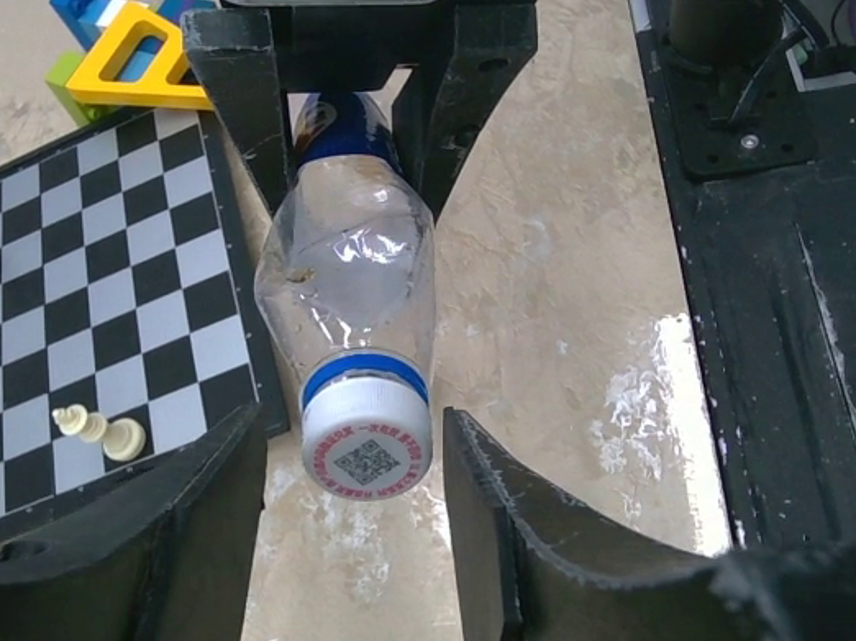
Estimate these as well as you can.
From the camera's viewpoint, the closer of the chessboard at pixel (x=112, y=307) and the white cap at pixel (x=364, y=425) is the white cap.
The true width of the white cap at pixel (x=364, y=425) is 2.8 cm.
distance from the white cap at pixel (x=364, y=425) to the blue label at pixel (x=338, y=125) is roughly 11.9 cm
